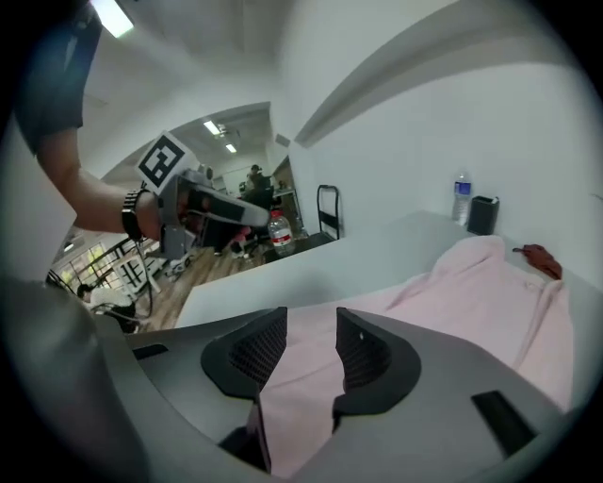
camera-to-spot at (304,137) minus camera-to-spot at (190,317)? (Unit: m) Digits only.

1.183

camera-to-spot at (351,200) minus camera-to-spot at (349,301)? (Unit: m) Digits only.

0.892

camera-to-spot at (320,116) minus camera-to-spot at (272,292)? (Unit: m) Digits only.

0.643

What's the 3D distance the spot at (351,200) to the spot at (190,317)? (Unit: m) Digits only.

1.239

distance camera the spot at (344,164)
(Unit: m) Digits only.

1.075

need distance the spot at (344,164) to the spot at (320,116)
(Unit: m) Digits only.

0.471

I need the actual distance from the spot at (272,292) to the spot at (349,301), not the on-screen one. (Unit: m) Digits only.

0.181

